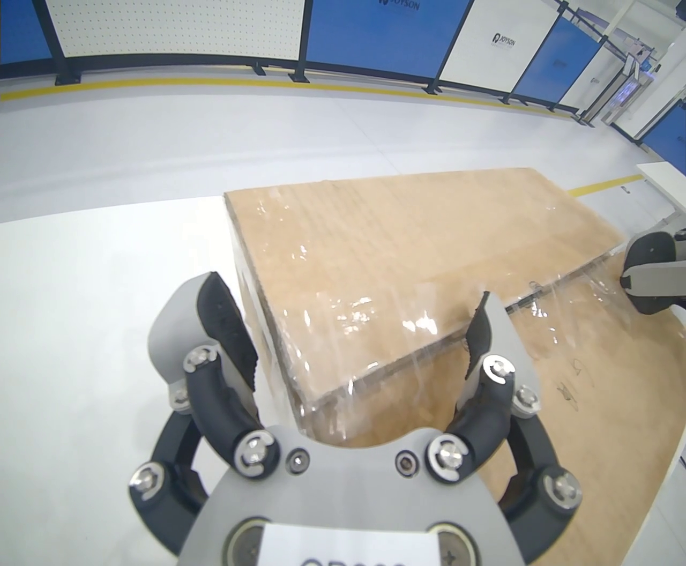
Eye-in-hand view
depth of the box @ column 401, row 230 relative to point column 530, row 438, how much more 73 millimeters.
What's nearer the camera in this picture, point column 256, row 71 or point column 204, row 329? Point column 204, row 329.
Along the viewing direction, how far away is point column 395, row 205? 155 millimeters.
